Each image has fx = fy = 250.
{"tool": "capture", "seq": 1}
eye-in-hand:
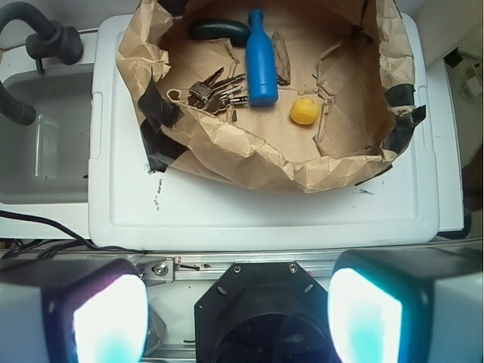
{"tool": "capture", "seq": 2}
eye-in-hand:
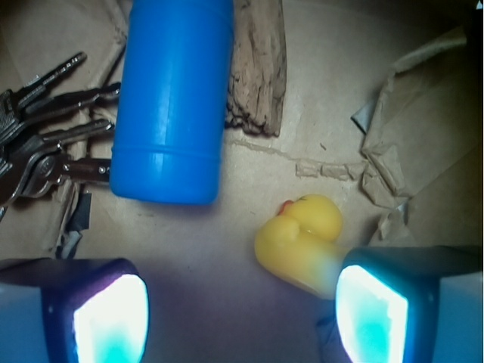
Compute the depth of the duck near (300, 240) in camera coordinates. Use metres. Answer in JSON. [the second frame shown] {"value_m": 0.077}
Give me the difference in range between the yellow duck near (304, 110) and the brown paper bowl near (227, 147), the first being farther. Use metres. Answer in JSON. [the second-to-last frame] {"value_m": 0.094}
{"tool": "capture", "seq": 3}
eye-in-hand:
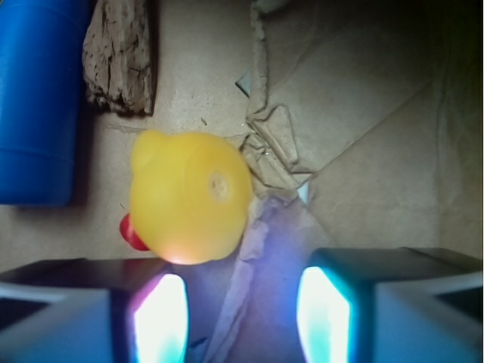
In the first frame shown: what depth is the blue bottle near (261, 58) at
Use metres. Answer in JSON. {"value_m": 0.272}
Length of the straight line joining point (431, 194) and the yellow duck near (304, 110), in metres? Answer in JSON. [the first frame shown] {"value_m": 0.179}
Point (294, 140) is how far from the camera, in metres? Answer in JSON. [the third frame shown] {"value_m": 0.069}
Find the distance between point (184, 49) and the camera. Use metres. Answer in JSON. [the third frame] {"value_m": 0.081}
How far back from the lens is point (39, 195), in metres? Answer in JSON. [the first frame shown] {"value_m": 0.302}
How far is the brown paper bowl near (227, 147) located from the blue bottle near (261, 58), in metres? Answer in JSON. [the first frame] {"value_m": 0.149}
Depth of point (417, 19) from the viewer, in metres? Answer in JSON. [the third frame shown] {"value_m": 0.069}
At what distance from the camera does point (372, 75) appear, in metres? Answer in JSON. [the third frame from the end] {"value_m": 0.282}
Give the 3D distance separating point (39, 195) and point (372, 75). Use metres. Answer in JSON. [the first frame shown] {"value_m": 0.433}
